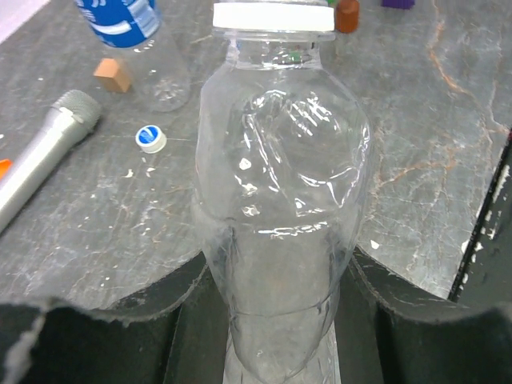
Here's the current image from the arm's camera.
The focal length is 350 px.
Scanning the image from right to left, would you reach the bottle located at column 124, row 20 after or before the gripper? after
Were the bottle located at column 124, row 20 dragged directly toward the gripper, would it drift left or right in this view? right
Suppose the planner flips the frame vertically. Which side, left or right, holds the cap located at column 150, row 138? left
